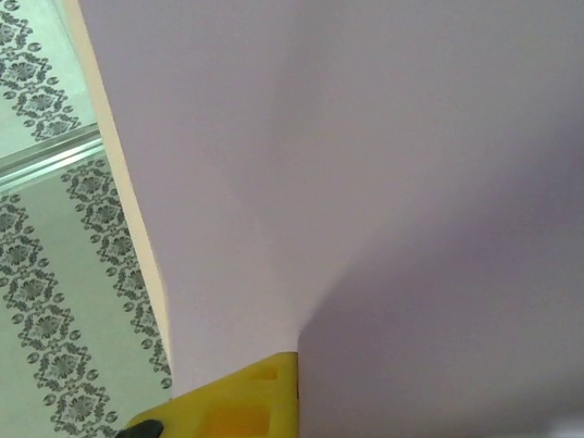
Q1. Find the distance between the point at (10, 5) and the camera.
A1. 47.3 cm.

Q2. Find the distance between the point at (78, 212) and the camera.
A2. 65.5 cm.

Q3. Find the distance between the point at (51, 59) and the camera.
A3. 55.3 cm.

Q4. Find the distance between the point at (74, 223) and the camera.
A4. 64.7 cm.

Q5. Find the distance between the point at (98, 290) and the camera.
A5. 61.1 cm.

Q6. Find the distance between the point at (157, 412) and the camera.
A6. 6.7 cm.

